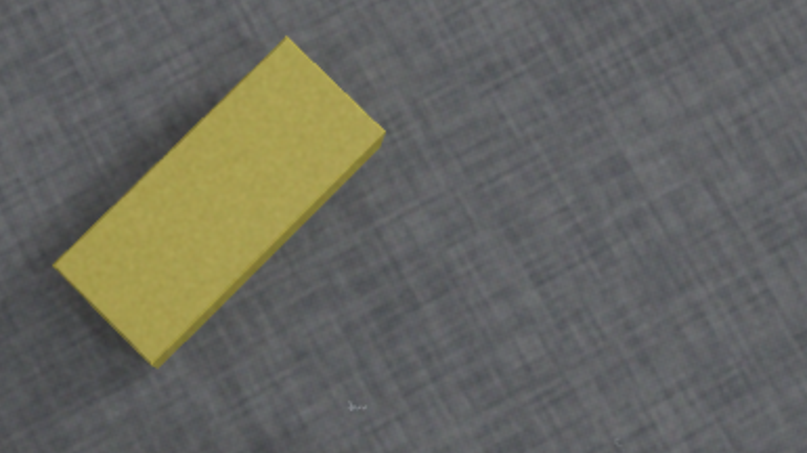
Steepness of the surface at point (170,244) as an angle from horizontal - 0°
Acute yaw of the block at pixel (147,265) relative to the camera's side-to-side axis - 46°
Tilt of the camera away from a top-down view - 10°
